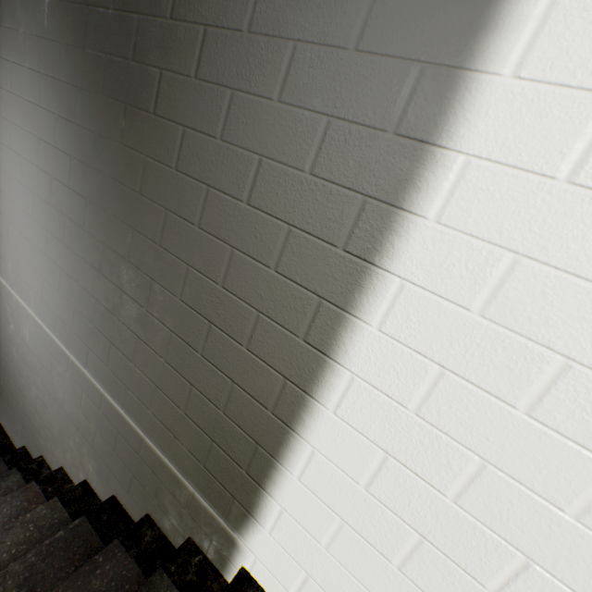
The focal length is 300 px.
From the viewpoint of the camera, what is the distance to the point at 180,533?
1.54 meters

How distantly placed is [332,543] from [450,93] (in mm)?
1439

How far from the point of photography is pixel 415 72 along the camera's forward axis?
745mm

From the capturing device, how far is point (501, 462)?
762 millimetres

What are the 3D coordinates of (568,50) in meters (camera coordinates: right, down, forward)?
(0.56, -0.50, 0.61)

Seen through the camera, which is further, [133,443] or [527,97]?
[133,443]

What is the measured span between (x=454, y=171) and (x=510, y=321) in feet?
1.28

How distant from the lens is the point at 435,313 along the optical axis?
79 cm

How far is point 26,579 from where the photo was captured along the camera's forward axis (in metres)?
1.40

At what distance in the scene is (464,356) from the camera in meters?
0.77

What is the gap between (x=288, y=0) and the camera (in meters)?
0.88

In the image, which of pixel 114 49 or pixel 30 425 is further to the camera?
pixel 30 425

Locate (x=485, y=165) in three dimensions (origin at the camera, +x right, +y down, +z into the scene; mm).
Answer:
(447, -309, 699)

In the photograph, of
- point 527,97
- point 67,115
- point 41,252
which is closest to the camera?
point 527,97

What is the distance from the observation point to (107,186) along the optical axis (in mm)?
1460

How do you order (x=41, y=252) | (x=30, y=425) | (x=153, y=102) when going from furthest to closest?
(x=30, y=425)
(x=41, y=252)
(x=153, y=102)

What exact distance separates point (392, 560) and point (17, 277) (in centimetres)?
282

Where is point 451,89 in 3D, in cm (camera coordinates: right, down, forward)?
(37, -50, 71)

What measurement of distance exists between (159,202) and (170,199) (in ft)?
0.24

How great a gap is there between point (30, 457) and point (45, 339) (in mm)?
1229

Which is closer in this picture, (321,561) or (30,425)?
(321,561)

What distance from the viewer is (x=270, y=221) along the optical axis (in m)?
1.02

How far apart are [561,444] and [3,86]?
3.22 metres
